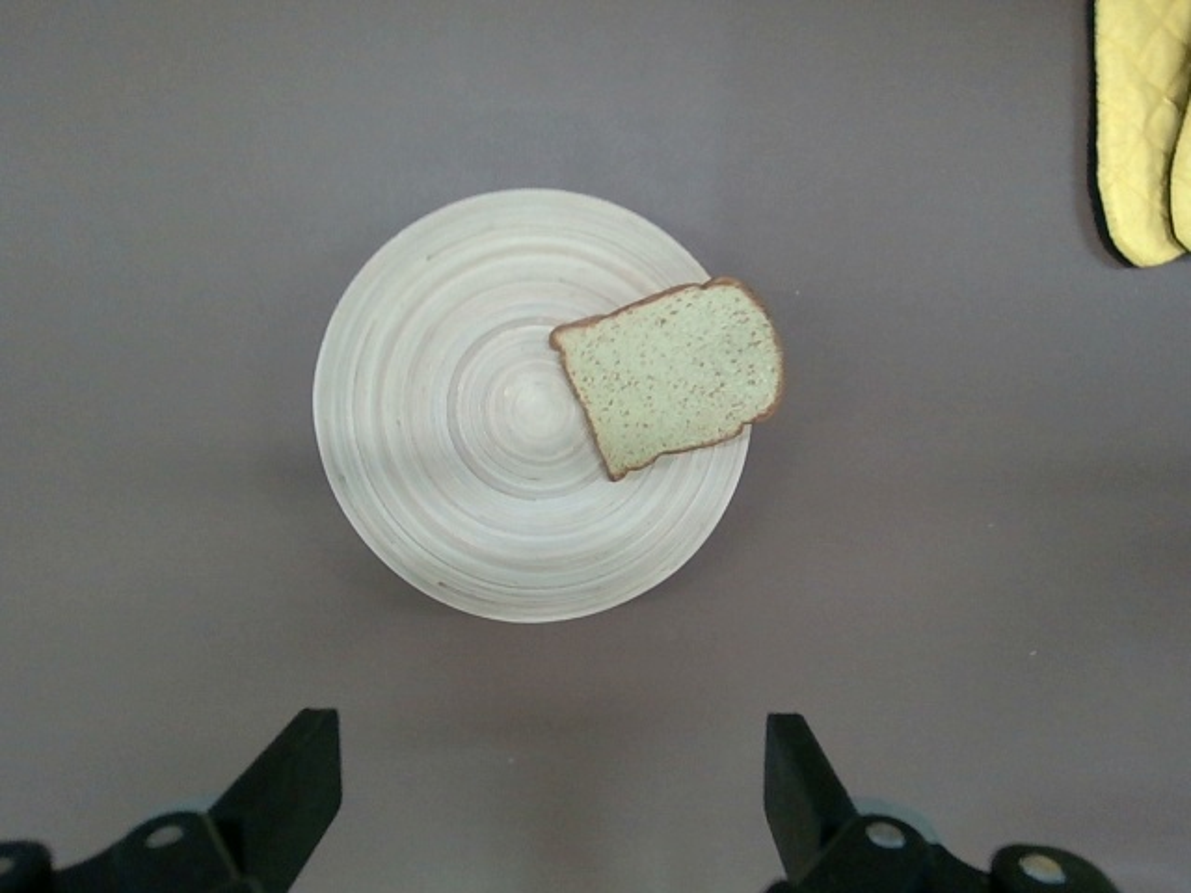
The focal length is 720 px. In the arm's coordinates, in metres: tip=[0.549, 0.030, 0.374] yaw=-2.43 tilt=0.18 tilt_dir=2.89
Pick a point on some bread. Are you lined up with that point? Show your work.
Bread: at (676, 371)
Going straight down, the gripper lands at: (533, 421)
Gap right in the picture ≈ 0.097 m
Gap up in the picture ≈ 0.038 m
Picture right, in the arm's axes = (cos(yaw), sin(yaw)) = (cos(-2.43), sin(-2.43)) = (-0.757, -0.653)
Picture up, in the arm's axes = (-sin(yaw), cos(yaw)) = (0.653, -0.757)
Move = gap right × picture right + gap up × picture up = 0.097 × (-0.757, -0.653) + 0.038 × (0.653, -0.757) = (-0.049, -0.092) m
Target = tip + move = (0.549, 0.030) + (-0.049, -0.092) = (0.500, -0.062) m
Length of the move = √((-0.049)² + (-0.092)²) = 0.104 m
Lined up (within 0.02 m)? 0.104 ≥ 0.02, so no
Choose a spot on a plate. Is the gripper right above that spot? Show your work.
Plate: at (460, 460)
Going straight down, the gripper lands at: (533, 421)
Gap right in the picture ≈ -0.053 m
Gap up in the picture ≈ -0.027 m
Picture right, in the arm's axes = (cos(yaw), sin(yaw)) = (cos(-2.43), sin(-2.43)) = (-0.757, -0.653)
Picture up, in the arm's axes = (-sin(yaw), cos(yaw)) = (0.653, -0.757)
Move = gap right × picture right + gap up × picture up = -0.053 × (-0.757, -0.653) + (-0.027) × (0.653, -0.757) = (0.022, 0.055) m
Target = tip + move = (0.549, 0.030) + (0.022, 0.055) = (0.571, 0.085) m
Length of the move = √(0.022² + 0.055²) = 0.059 m
Lined up (within 0.02 m)? 0.059 ≥ 0.02, so no
